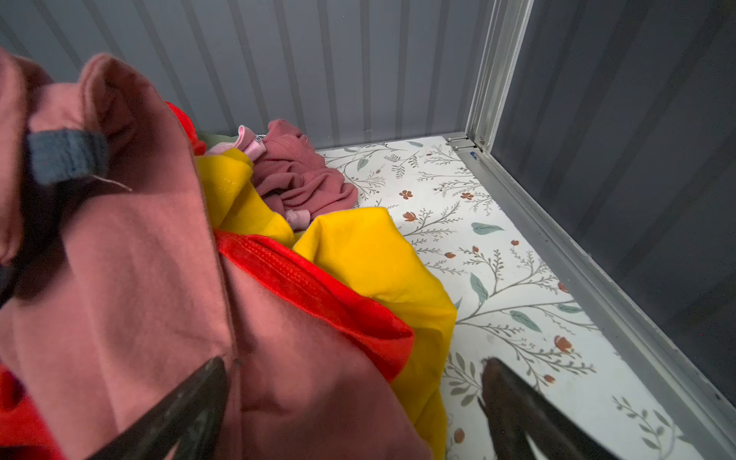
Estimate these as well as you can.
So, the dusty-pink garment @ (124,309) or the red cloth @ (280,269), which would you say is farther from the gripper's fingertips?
the dusty-pink garment
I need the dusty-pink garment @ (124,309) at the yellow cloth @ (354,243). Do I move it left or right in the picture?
right
